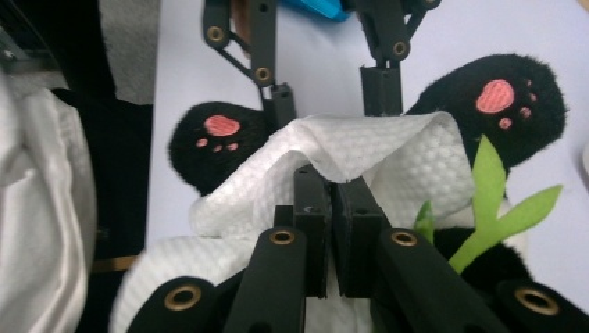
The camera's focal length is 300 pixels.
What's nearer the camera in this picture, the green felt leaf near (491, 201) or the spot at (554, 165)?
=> the green felt leaf near (491, 201)
